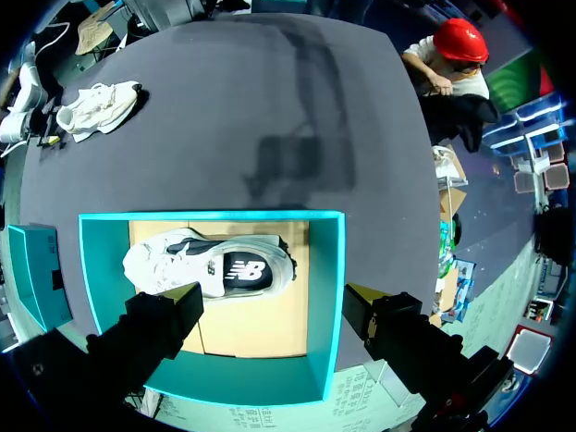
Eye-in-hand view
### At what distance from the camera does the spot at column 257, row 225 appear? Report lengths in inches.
12.9

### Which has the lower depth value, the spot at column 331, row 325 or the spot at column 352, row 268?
spot at column 331, row 325

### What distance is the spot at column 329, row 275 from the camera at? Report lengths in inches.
9.1

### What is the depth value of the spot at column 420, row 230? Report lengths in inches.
14.7

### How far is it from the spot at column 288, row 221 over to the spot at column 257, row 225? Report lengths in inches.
2.1

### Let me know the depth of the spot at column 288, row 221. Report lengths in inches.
13.2

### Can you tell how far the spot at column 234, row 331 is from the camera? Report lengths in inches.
12.5

